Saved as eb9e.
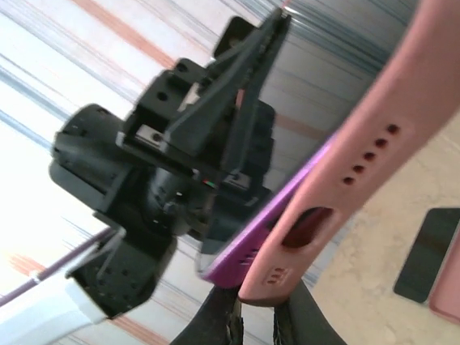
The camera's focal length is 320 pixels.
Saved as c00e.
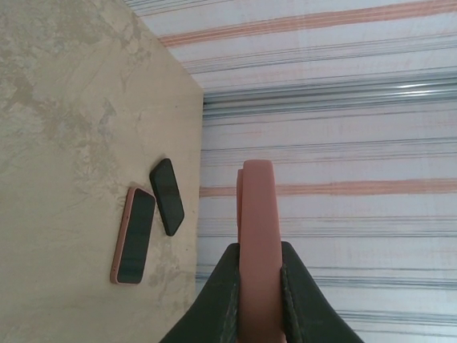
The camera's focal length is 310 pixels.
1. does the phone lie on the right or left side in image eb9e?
right
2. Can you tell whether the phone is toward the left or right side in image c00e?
left
